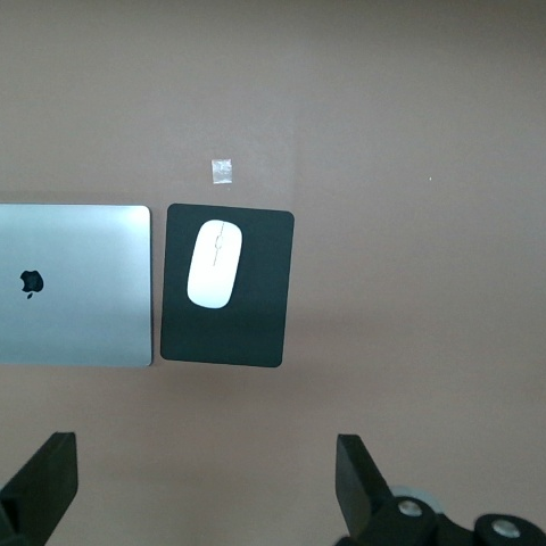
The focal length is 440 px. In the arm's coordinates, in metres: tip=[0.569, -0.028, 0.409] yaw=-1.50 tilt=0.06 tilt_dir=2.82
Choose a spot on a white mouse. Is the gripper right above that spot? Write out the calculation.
White mouse: pixel (215, 258)
Spot straight below the gripper: (235, 278)
Gap right in the image ~ -0.026 m
Gap up in the image ~ 0.027 m
Image right, in the arm's axes = (cos(yaw), sin(yaw)) = (cos(-1.50), sin(-1.50)) = (0.071, -0.997)
Image up, in the arm's axes = (-sin(yaw), cos(yaw)) = (0.997, 0.071)
Move = gap right * image right + gap up * image up = -0.026 * (0.071, -0.997) + 0.027 * (0.997, 0.071) = (0.025, 0.028) m
New position = tip + move = (0.569, -0.028) + (0.025, 0.028) = (0.594, 0.000) m
Distance to move = sqrt(0.025**2 + 0.028**2) = 0.038 m
Lined up (within 0.02 m)? 0.038 >= 0.02, so no
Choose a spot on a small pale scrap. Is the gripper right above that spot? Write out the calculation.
Small pale scrap: pixel (221, 165)
Spot straight below the gripper: (235, 278)
Gap right in the image ~ -0.016 m
Gap up in the image ~ 0.144 m
Image right, in the arm's axes = (cos(yaw), sin(yaw)) = (cos(-1.50), sin(-1.50)) = (0.071, -0.997)
Image up, in the arm's axes = (-sin(yaw), cos(yaw)) = (0.997, 0.071)
Move = gap right * image right + gap up * image up = -0.016 * (0.071, -0.997) + 0.144 * (0.997, 0.071) = (0.142, 0.026) m
New position = tip + move = (0.569, -0.028) + (0.142, 0.026) = (0.711, -0.002) m
Distance to move = sqrt(0.142**2 + 0.026**2) = 0.144 m
Lined up (within 0.02 m)? 0.144 >= 0.02, so no
